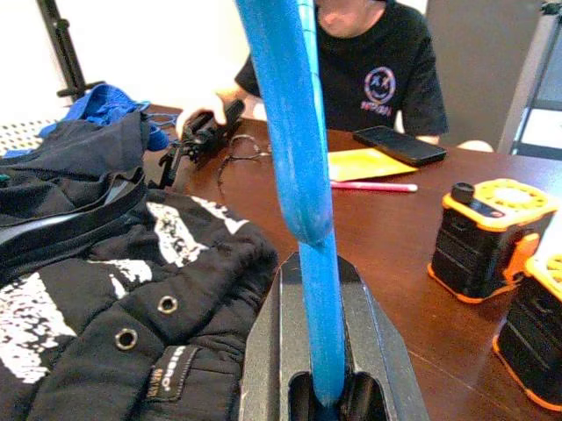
Input: Between point (475, 391) and the smooth bar near (307, 175), which is nearer the lens? Answer in a sentence.
Output: Looking at the smooth bar near (307, 175) and point (475, 391), what sits nearer the lens is the smooth bar near (307, 175).
Input: What's the camera depth reading for point (472, 217)? A rough figure will do. Answer in a sentence.
Output: The camera is separated from point (472, 217) by 0.27 m.
Input: Depth-wise, which is further back, point (487, 283) or point (397, 210)? Answer in a sentence.
Output: Between point (487, 283) and point (397, 210), the one lying at greater depth is point (397, 210).
Input: Tell me the distance from the camera to point (515, 247). A rough figure will do. Answer in a sentence.
Output: From where the picture was taken, point (515, 247) is about 0.27 m away.
Input: what is distance of point (371, 202) to the camera
A rough figure will do. Answer in a sentence.
Output: Point (371, 202) sits 0.44 m from the camera.
Input: Roughly how far is the smooth bar near (307, 175) from point (397, 210) in the actual scene? A rough figure will do. Answer in a sentence.
Output: The actual distance between the smooth bar near (307, 175) and point (397, 210) is close to 0.39 m.
Input: Camera-to-point (65, 390) range? A rough figure will do. Answer in a sentence.
Output: In camera coordinates, point (65, 390) has a depth of 0.19 m.
Input: Next, the distance between point (65, 390) and point (472, 217). A rough figure will do. Answer in a sentence.
Output: Between point (65, 390) and point (472, 217), the distance is 0.29 m.
